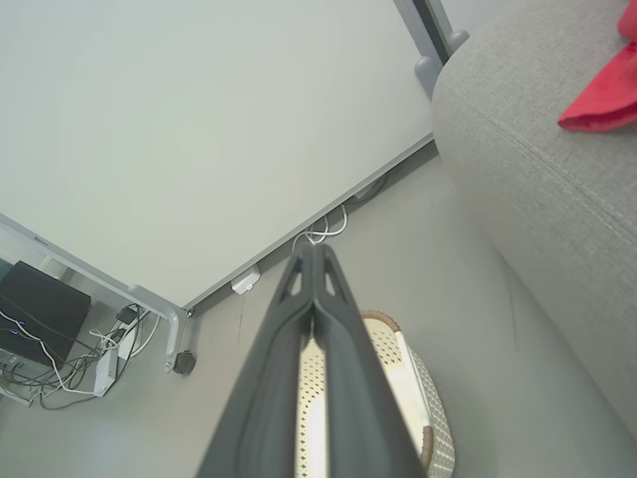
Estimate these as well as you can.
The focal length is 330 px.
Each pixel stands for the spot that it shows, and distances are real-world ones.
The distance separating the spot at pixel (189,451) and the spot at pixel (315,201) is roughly 67.5 cm.
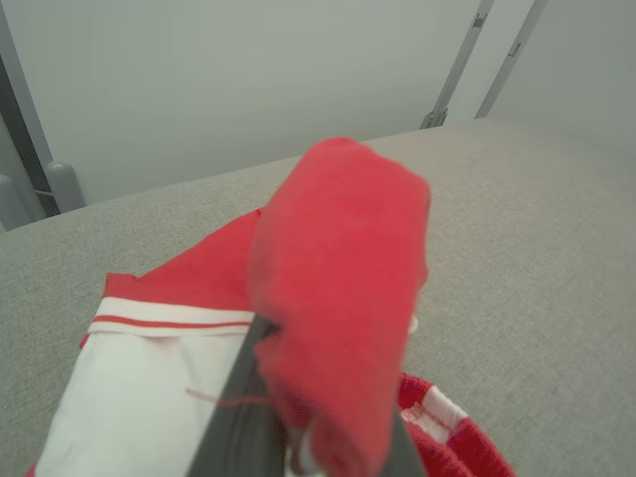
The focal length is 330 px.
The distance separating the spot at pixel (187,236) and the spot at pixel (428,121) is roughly 103.4 cm.
